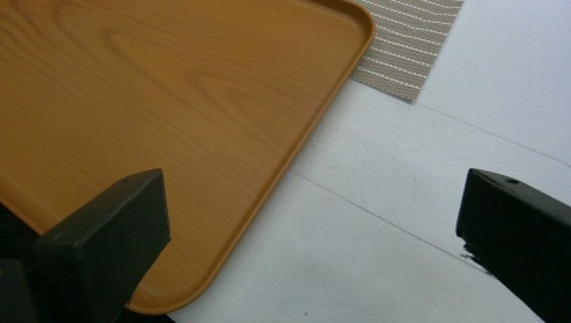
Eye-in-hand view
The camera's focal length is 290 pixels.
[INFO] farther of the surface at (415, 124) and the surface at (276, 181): The surface at (415, 124).
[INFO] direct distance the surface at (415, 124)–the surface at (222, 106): 13.6cm.
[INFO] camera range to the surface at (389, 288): 15.8cm.
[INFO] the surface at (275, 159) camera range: 19.2cm.
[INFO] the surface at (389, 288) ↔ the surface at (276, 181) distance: 8.6cm.
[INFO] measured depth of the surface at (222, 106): 21.2cm.
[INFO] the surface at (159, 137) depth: 20.3cm.
